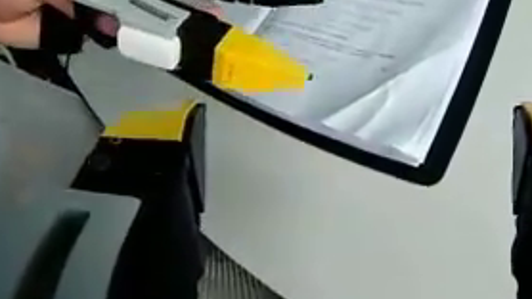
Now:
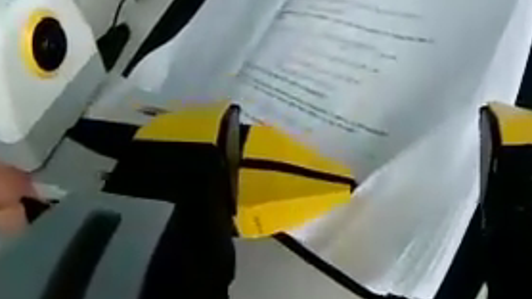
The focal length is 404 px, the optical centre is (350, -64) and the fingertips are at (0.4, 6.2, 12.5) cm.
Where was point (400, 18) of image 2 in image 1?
out of view
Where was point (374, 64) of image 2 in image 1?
[381, 17]
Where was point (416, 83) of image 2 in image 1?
[411, 33]
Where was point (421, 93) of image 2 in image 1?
[415, 40]
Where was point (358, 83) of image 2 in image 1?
[367, 29]
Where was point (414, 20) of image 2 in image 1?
out of view
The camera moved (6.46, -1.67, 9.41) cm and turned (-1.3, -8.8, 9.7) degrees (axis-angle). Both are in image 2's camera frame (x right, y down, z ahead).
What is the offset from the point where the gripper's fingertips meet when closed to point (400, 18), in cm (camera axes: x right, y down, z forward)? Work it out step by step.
Same point in image 1: out of view, so can't triangulate
Estimated depth ≈ 21.3 cm
Right of the camera = (x - centre x) * depth / focal length = (400 - 350) * 21.3 / 404 = 2.6 cm
Down from the camera = (y - centre y) * depth / focal length = (18 - (-64)) * 21.3 / 404 = 4.3 cm
From the fingertips = (right, down, depth) - fingertips = (2.6, 4.3, 21.3) - (0.4, 6.2, 12.5) = (2.2, -1.9, 8.8) cm
Would the fingertips close on that exact spot? no
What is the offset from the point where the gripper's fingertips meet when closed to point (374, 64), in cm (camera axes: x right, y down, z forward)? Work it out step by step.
Same point in image 1: (381, 17)
Lens distortion: small
Without the rotation = (381, 17) rotated by (1.3, 8.8, -9.7) degrees = (457, -2)
Shift in x = 457 - 374 = 83 px
Pixels from centre = 457 - 350 = 107 px
Depth = (focal length * move right - pixels from centre * move ahead) / shift = (404 * 6.46 - 107 * 9.41) / 83 = (2609.84 - 1006.87) / 83 = 1602.97 / 83 = 19.3 cm
Right of the camera ≈ 1.1 cm
Down from the camera ≈ 6.3 cm
From the fingertips = (right, down, depth) - fingertips = (1.1, 6.3, 19.3) - (0.4, 6.2, 12.5) = (0.7, 0.1, 6.8) cm
Would the fingertips close on that exact spot? no
